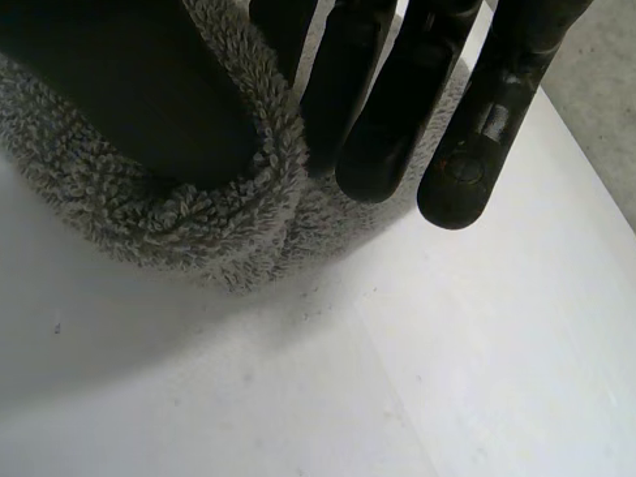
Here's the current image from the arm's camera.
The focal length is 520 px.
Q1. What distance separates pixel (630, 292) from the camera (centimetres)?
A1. 46.0 cm

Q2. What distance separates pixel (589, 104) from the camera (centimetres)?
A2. 61.2 cm

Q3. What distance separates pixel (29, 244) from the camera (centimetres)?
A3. 11.7 cm

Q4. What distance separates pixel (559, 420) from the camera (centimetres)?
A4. 25.0 cm

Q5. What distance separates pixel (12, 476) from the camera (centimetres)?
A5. 9.7 cm

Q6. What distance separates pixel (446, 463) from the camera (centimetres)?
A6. 18.1 cm

